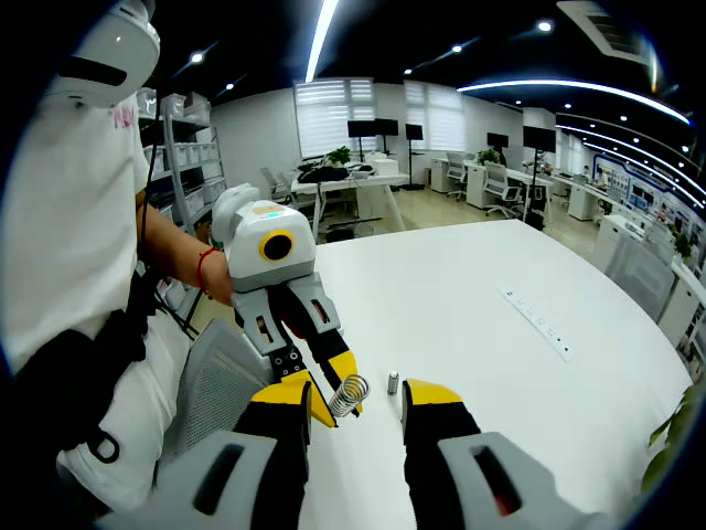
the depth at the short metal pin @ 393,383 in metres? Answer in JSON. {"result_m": 0.33}
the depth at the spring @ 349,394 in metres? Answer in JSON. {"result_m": 0.12}
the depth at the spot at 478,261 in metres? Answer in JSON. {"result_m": 0.70}
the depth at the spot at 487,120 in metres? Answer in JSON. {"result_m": 4.16}
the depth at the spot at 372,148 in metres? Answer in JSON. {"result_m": 4.31}
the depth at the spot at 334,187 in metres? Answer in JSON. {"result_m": 2.13}
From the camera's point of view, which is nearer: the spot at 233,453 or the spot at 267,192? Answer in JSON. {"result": "spot at 233,453"}
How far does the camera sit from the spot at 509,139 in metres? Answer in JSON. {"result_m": 4.39}
